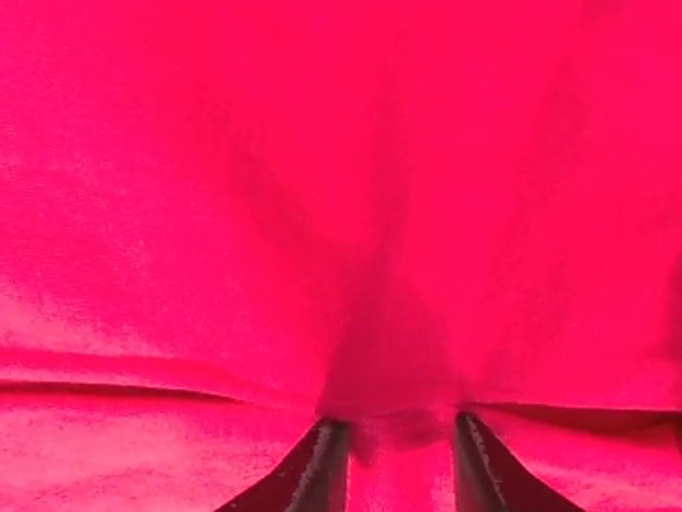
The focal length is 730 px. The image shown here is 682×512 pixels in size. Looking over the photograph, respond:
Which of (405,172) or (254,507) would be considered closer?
(254,507)

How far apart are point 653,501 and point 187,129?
0.126 meters

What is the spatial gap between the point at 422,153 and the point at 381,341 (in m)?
0.038

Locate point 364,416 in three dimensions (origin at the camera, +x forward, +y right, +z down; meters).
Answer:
(0.146, 0.005, 0.033)

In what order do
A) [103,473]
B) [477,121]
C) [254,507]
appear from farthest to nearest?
[103,473] → [477,121] → [254,507]

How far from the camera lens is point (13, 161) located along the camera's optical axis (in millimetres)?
120

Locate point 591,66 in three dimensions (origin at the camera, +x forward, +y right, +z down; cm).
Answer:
(11.0, 3.8, -2.8)

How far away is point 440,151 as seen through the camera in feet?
0.387

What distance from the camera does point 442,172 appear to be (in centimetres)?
12.0

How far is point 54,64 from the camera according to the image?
4.42 inches

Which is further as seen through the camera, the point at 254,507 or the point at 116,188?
the point at 116,188

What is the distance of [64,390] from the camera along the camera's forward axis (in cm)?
14.4

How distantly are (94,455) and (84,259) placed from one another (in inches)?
1.94

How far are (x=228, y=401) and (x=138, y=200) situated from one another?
4.5 cm

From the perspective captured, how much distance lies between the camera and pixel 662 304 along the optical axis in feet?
0.420

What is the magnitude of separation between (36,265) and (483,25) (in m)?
0.082

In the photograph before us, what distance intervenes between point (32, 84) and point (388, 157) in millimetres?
54

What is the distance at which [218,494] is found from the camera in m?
0.160

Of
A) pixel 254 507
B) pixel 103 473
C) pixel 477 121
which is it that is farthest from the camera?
pixel 103 473

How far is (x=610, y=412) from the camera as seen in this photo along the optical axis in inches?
5.64

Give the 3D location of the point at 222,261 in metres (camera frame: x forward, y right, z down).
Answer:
(0.128, -0.020, 0.001)

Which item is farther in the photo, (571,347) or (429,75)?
(571,347)

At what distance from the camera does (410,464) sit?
0.502 feet
